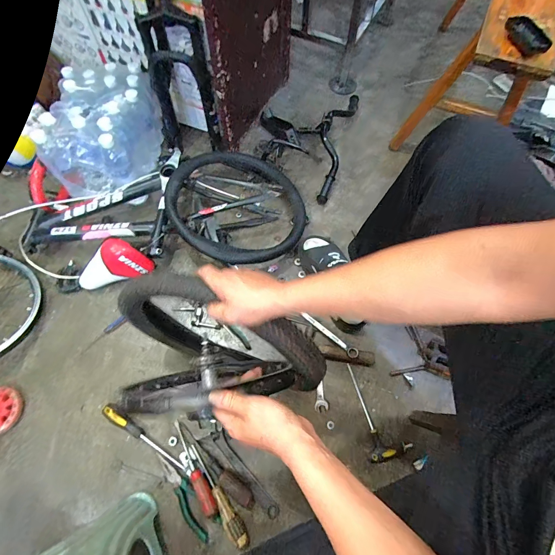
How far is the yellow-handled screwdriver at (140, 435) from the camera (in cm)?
68.3
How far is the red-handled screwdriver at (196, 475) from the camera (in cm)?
65.1
